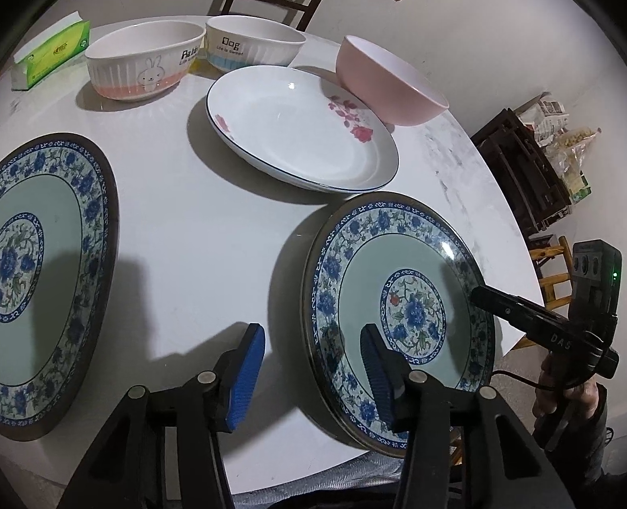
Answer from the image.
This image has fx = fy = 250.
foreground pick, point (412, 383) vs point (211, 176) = Point (412, 383)
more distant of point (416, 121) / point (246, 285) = Point (416, 121)
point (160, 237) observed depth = 0.12 m
